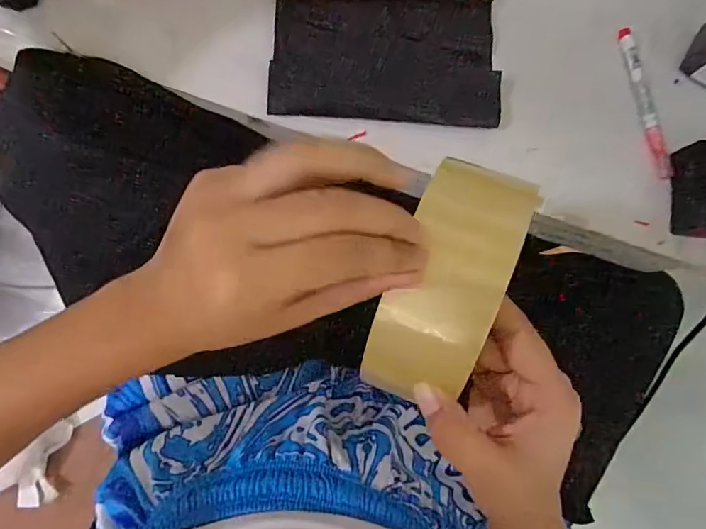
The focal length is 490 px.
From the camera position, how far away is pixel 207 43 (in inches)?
16.13

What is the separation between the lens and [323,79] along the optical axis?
0.420 meters

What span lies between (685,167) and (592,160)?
3.03 inches

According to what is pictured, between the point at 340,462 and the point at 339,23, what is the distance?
358mm

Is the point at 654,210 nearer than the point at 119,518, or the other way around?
the point at 119,518

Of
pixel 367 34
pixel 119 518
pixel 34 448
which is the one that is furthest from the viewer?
pixel 34 448

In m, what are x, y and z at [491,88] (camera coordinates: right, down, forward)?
(0.118, -0.150, 0.433)

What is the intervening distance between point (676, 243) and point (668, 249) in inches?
0.43

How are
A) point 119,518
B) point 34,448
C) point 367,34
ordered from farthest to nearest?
1. point 34,448
2. point 367,34
3. point 119,518

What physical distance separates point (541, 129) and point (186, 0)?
1.051 ft

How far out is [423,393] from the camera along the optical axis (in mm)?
227

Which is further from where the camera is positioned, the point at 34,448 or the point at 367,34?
the point at 34,448

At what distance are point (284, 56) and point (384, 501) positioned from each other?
1.168 ft

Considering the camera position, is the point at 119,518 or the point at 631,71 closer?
the point at 119,518

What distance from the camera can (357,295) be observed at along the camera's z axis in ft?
0.659

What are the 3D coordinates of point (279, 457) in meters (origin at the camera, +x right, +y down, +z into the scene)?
(-0.054, 0.142, 0.357)

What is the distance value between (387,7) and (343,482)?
1.270ft

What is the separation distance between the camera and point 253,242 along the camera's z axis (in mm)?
175

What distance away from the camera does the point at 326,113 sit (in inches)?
16.65

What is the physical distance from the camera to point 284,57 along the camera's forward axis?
41.4 cm

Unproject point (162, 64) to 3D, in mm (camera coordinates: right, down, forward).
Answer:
(-156, -163, 403)

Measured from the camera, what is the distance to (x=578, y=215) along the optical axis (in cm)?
44.8

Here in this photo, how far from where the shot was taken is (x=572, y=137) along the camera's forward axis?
441 mm
